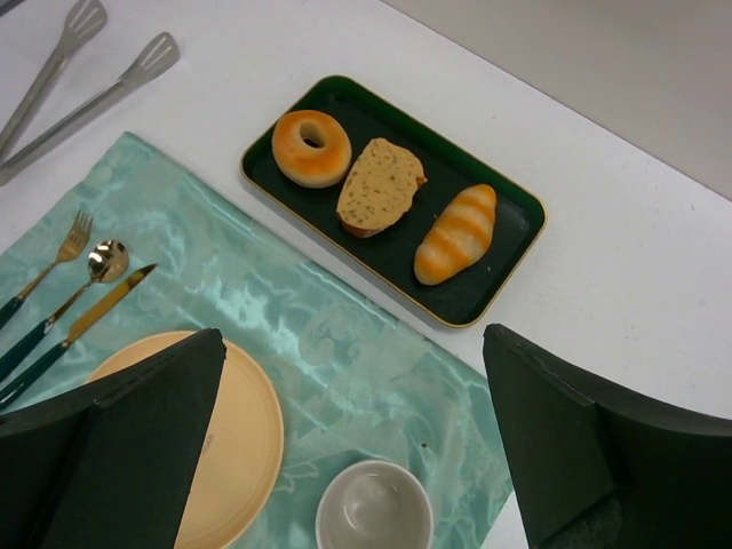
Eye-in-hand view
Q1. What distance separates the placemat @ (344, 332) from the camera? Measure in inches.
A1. Approximately 17.8 inches.

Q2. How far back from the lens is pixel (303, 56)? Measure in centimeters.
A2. It's 57.8 centimeters away.

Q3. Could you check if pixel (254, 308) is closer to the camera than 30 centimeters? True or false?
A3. False.

